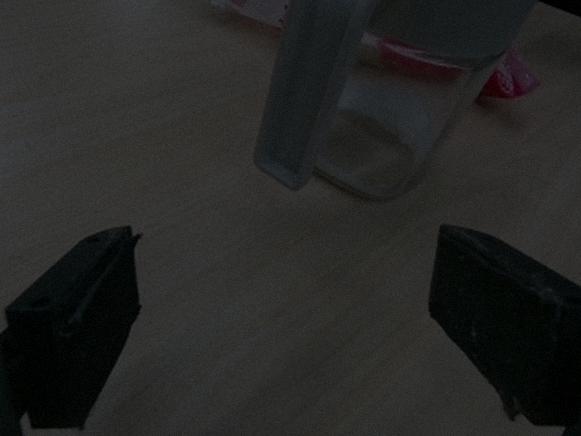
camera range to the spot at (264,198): 16.6 centimeters
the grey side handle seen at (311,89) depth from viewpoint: 12.9 centimeters
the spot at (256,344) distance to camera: 12.2 centimeters
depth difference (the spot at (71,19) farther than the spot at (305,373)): 11.8 centimeters
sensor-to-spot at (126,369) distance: 10.8 centimeters
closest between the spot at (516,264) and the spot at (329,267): the spot at (516,264)
